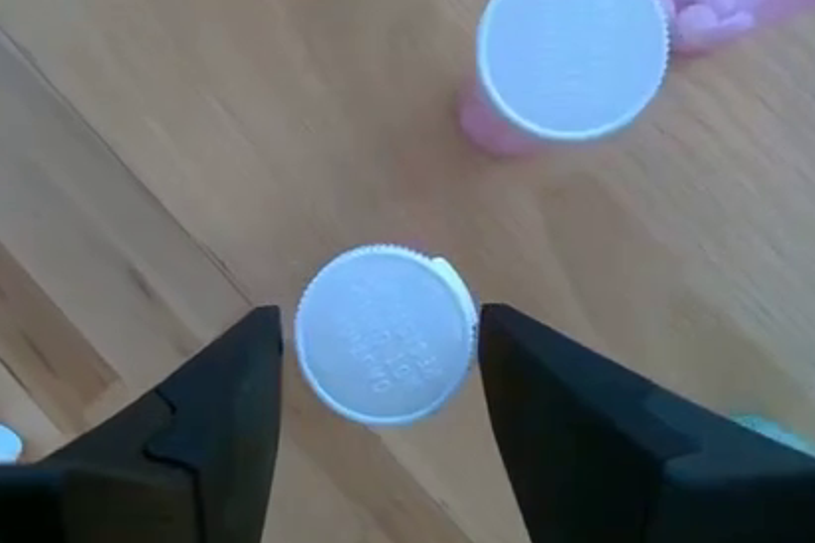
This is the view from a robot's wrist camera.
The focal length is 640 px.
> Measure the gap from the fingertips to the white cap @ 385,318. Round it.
approx. 2 cm
